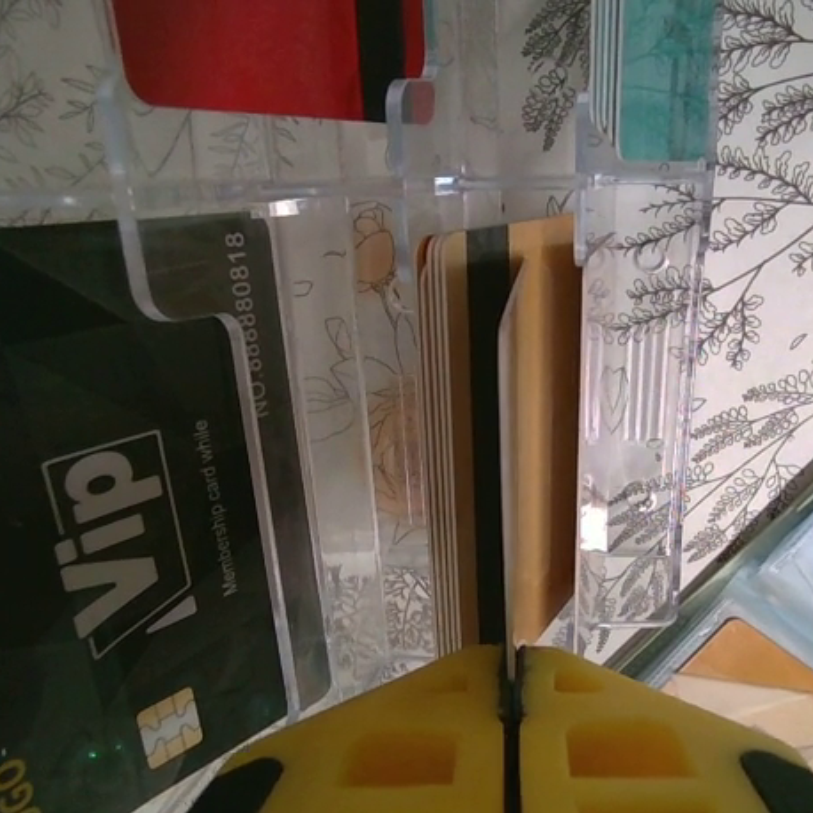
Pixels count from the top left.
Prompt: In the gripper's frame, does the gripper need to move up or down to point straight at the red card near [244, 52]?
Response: Up.

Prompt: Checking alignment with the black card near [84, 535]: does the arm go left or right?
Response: Left.

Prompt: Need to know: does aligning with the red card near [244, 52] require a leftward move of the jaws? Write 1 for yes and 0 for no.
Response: 1

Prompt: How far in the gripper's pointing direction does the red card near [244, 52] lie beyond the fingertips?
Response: 2.1 centimeters.

